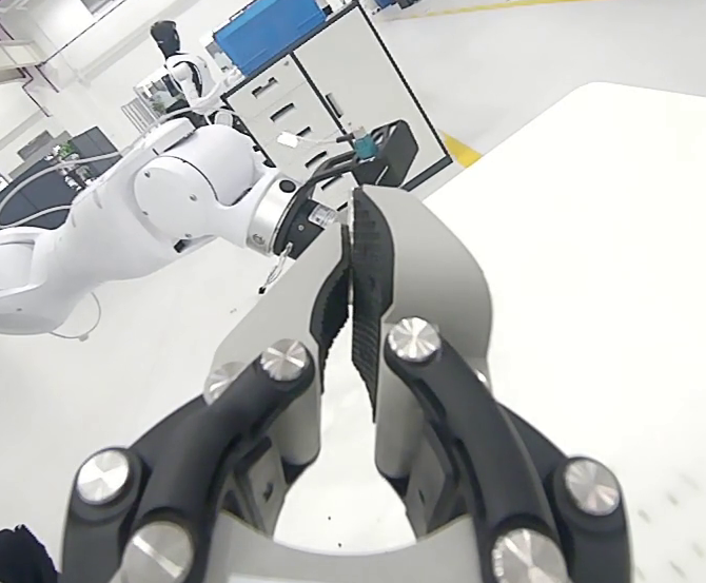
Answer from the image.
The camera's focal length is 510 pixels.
Q: What's the depth of the point at 257,485 in this frame, in inches? Format: JSON
A: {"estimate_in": 3.4}
Q: does the camera sit more than 360 inches from the point at 30,13
Format: JSON
A: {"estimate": false}
Q: Measure the point at 297,147 to the point at 30,13, straight line. Report lengths in inches. Format: JSON
A: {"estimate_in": 213.0}
Q: Can you tell if the point at 464,466 is closer to the camera than the point at 350,500? Format: JSON
A: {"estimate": true}
